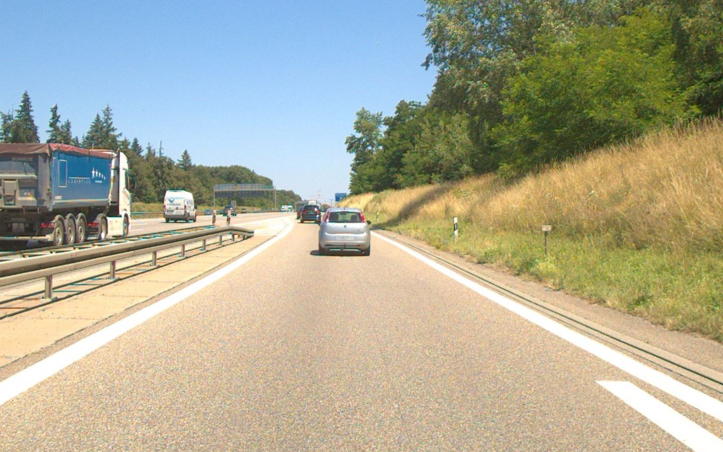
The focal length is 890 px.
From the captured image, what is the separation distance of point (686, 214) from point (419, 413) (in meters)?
11.1

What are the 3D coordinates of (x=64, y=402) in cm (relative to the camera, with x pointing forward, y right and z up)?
(671, -226, -128)

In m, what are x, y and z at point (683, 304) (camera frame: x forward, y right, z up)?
(11.96, 4.27, -1.00)

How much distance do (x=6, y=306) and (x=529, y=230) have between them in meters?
14.9

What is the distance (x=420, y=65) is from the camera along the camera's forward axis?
204 ft

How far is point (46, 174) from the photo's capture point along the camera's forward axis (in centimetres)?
2741

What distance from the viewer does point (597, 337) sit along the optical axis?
10701 mm

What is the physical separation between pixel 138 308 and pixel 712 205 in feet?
33.2

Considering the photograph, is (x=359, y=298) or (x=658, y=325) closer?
(x=658, y=325)

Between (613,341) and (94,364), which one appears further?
(613,341)

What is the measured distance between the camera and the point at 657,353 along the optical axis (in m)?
9.53

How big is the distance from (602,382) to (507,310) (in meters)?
5.48

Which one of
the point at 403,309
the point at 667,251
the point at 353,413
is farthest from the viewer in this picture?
the point at 667,251

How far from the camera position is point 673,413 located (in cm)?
676

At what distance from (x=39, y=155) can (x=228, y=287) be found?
12.9m

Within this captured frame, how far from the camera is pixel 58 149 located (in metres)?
28.5

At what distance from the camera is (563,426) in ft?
20.9

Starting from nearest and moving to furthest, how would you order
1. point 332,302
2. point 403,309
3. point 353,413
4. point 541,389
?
1. point 353,413
2. point 541,389
3. point 403,309
4. point 332,302

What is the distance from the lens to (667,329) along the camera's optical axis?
11300mm

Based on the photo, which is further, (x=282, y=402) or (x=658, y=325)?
(x=658, y=325)

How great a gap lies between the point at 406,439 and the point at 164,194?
73.4 m

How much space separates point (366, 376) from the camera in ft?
26.5

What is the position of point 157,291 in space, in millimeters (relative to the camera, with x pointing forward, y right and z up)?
(15623, -3610, -1099)
